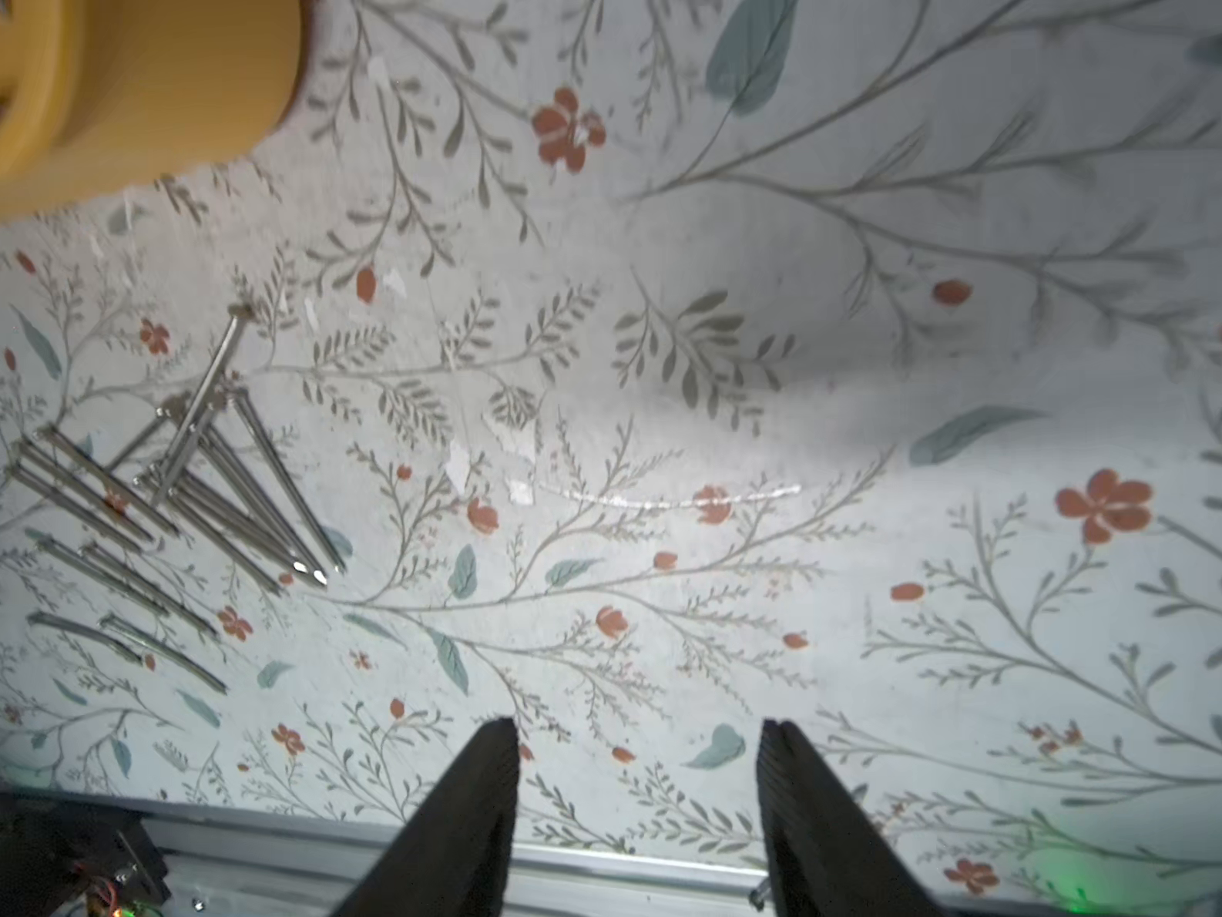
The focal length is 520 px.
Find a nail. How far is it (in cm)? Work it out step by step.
Position in the image: (52, 434)
Opposite edges: (41, 428), (178, 532)
Size in pixels = sqrt((178 - 41)**2 + (532 - 428)**2) = 172 px
Actual size ~ 7.8 cm
Distance = focal length * actual size / size in pixels = 520 * 7.8 / 172 = 23.6 cm
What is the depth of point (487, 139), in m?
0.145
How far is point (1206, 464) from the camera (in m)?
0.126
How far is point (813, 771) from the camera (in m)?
0.077
